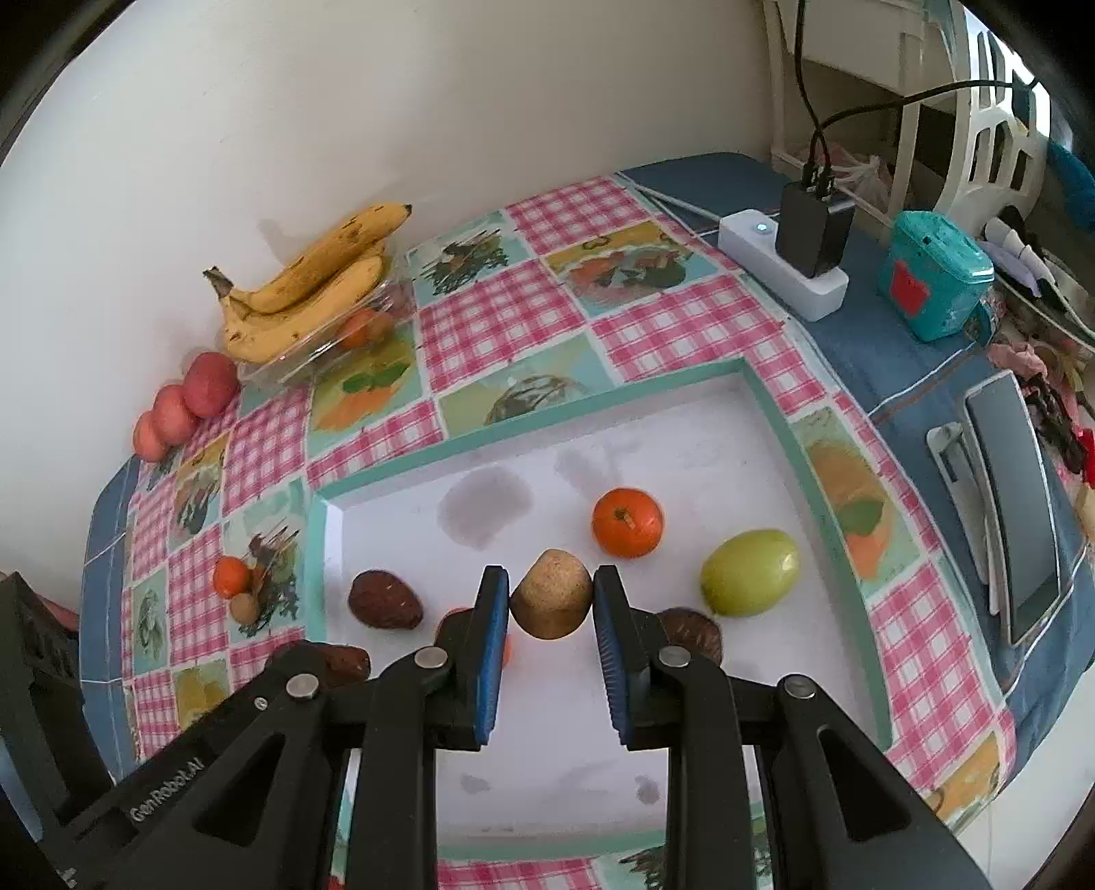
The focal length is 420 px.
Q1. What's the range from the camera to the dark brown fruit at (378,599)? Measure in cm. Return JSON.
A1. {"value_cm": 21.4}

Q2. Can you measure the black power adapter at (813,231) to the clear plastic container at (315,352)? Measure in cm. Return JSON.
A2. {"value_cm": 40.3}

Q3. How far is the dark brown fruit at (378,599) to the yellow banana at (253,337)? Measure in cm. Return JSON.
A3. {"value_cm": 27.3}

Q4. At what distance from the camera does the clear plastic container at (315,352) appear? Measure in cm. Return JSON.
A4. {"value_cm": 31.8}

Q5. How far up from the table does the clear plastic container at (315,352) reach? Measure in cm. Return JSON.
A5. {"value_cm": 4.9}

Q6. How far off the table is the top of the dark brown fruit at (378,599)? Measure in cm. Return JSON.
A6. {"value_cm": 3.2}

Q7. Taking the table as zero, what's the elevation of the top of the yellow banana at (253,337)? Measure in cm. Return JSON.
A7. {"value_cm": 8.5}

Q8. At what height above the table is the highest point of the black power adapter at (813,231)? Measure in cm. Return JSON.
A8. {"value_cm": 8.4}

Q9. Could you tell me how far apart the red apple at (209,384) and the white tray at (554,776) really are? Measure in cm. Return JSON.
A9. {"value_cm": 51.0}

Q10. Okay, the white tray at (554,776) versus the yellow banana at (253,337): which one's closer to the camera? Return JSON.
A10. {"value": "white tray"}

